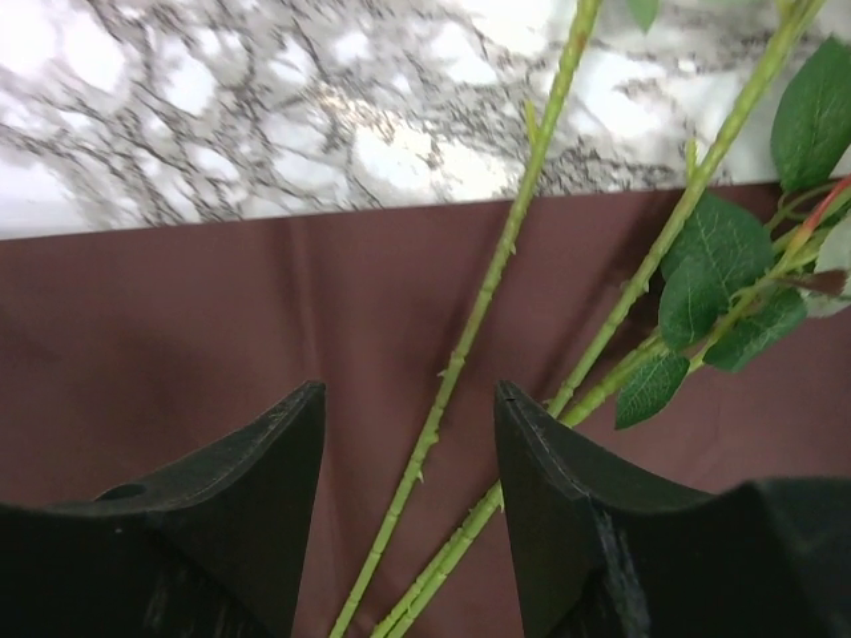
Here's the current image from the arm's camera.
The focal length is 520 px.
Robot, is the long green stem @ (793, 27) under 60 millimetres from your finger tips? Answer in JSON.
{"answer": false}
